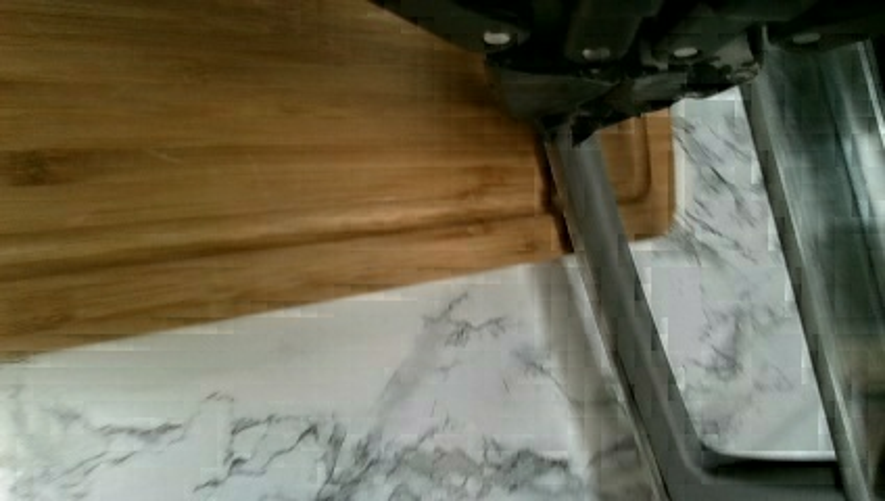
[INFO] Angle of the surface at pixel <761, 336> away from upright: 90°
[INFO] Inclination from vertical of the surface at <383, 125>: 88°
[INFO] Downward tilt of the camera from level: 54°
